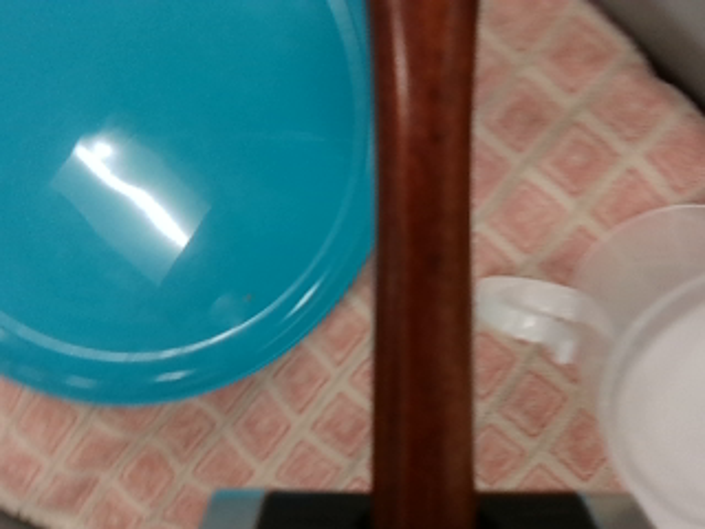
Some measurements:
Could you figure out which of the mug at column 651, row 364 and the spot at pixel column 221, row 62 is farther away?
the spot at pixel column 221, row 62

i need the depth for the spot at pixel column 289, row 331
roughly 8.7 inches

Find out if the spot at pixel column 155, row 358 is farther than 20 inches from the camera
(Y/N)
N

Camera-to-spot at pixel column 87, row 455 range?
roughly 9.5 inches

